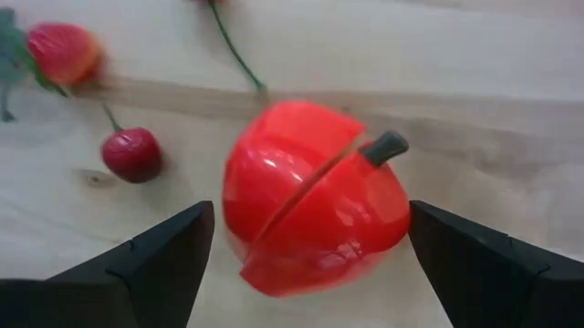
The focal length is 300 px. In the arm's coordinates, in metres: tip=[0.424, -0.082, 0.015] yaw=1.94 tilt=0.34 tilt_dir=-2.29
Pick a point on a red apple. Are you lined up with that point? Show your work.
Red apple: at (315, 197)
Where the gripper would land: (319, 212)
Offset right in the picture ≈ 0.001 m
Offset up in the picture ≈ 0.010 m
Picture right, in the arm's axes = (cos(yaw), sin(yaw)) = (cos(1.94), sin(1.94)) = (-0.361, 0.933)
Picture up, in the arm's axes = (-sin(yaw), cos(yaw)) = (-0.933, -0.361)
Move = offset right × picture right + offset up × picture up = 0.001 × (-0.361, 0.933) + 0.010 × (-0.933, -0.361) = (-0.010, -0.003) m
New position = tip + move = (0.424, -0.082) + (-0.010, -0.003) = (0.414, -0.085) m
Distance to move = √((-0.010)² + (-0.003)²) = 0.010 m
Lined up (within 0.02 m)? 0.010 < 0.02, so yes
